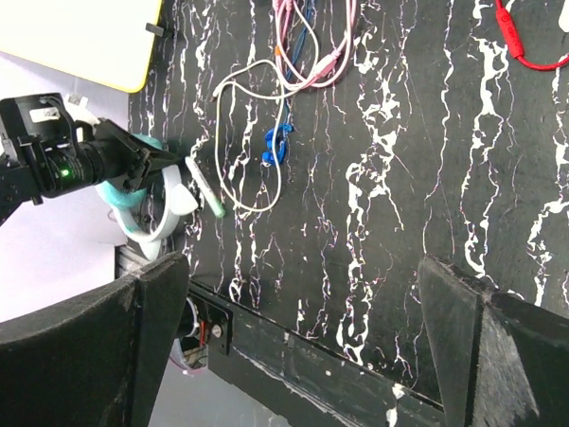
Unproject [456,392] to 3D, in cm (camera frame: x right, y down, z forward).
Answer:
(4.6, 4.7, 10.4)

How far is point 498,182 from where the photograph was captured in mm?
322

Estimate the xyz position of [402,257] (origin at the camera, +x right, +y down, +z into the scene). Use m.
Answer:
(0.116, 0.044, 0.393)

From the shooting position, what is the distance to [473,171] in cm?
33.7

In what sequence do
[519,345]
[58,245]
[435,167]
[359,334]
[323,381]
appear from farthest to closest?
[58,245] → [323,381] → [359,334] → [435,167] → [519,345]

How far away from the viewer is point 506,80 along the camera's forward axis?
31.3 cm

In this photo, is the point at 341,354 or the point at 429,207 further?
the point at 341,354

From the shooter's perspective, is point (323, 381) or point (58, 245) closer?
point (323, 381)

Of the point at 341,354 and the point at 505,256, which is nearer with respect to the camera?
the point at 505,256

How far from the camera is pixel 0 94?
72.6cm

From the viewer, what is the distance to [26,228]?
30.82 inches

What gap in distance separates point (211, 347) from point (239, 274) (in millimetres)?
146

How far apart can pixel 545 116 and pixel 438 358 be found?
25.8 centimetres

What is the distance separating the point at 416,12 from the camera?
0.369 metres

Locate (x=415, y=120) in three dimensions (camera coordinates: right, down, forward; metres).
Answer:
(0.123, -0.087, 0.376)

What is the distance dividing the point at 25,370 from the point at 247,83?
0.524m

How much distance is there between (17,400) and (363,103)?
0.398m

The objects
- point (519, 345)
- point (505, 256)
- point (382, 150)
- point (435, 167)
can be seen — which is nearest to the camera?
point (519, 345)

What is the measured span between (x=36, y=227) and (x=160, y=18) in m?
0.439

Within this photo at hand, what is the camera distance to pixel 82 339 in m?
0.086

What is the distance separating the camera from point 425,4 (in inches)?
14.20

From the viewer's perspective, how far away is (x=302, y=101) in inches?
18.96

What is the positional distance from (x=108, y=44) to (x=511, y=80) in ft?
2.066
